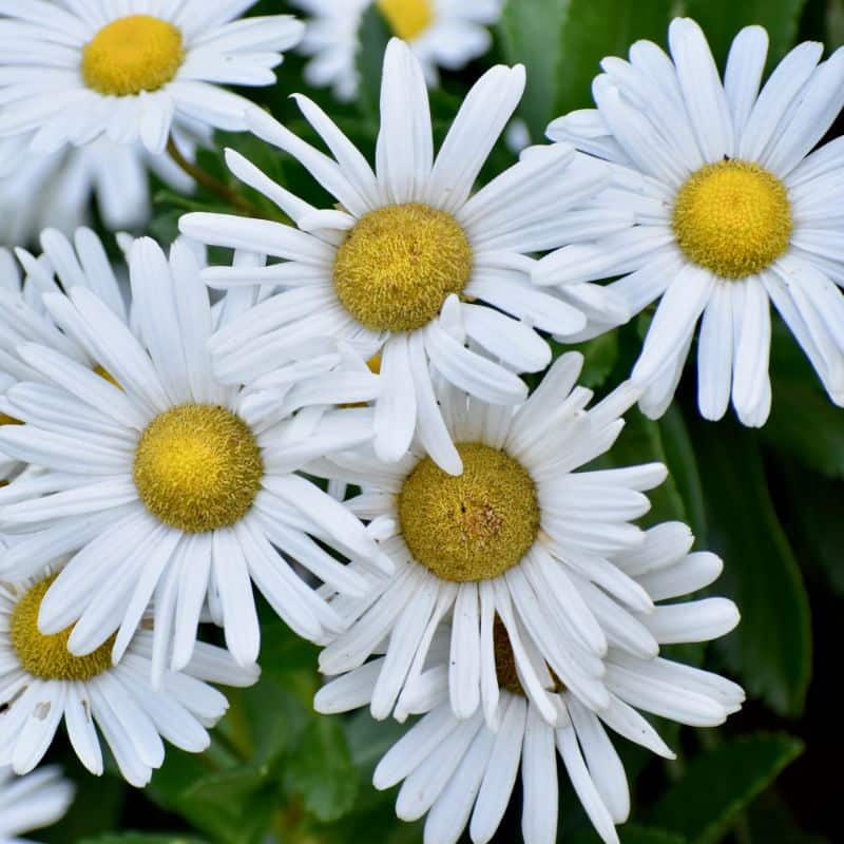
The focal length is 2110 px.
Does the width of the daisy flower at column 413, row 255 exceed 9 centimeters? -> no
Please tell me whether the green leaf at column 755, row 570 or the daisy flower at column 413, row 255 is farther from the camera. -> the green leaf
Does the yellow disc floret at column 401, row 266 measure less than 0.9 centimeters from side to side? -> no
